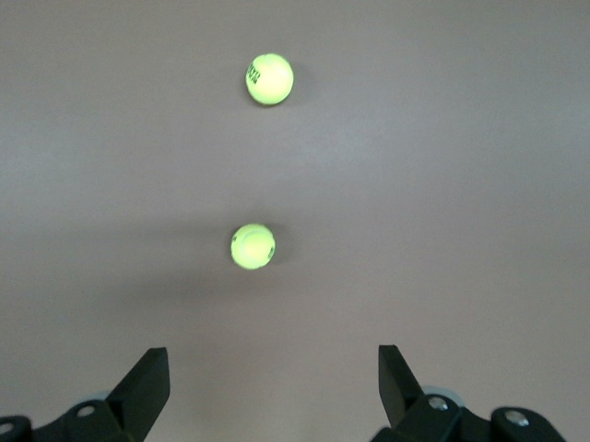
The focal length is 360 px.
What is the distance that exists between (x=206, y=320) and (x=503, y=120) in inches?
23.09

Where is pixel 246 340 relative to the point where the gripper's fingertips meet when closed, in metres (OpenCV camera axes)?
(-0.075, 0.140, 0.440)

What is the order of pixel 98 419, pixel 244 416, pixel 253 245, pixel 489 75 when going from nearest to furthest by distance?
pixel 98 419, pixel 253 245, pixel 489 75, pixel 244 416

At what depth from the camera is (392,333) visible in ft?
2.01

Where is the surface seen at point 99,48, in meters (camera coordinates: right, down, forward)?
(-0.298, -0.262, 0.532)

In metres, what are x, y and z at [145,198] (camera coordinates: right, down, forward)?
(-0.241, -0.038, 0.565)

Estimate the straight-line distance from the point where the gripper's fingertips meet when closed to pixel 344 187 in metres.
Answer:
0.44

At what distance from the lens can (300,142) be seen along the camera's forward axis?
563 mm

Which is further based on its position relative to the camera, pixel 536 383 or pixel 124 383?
pixel 536 383

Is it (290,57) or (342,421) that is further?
(342,421)

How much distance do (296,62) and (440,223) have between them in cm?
34.6

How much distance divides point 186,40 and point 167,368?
0.52 m

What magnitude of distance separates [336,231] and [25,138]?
19.90 inches

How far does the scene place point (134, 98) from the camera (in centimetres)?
54.3

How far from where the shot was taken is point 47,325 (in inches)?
23.10

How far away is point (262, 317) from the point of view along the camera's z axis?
59.9 centimetres

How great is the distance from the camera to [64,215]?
1.849ft

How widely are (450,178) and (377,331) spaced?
284 millimetres

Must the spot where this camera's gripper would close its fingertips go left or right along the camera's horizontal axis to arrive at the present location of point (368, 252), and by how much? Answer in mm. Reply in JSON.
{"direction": "right", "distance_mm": 128}

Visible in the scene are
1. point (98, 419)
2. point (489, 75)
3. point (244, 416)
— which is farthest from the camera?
point (244, 416)

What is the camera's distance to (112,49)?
1.747 feet

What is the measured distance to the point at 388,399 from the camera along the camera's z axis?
0.13m

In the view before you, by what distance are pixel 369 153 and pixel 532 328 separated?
42.4 centimetres

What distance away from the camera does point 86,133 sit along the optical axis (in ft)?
1.80

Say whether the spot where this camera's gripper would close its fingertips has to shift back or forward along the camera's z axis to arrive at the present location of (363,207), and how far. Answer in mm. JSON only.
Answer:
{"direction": "forward", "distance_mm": 417}

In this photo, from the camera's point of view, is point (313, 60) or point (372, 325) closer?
point (313, 60)

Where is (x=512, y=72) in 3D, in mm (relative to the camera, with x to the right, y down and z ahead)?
(341, -238, 560)
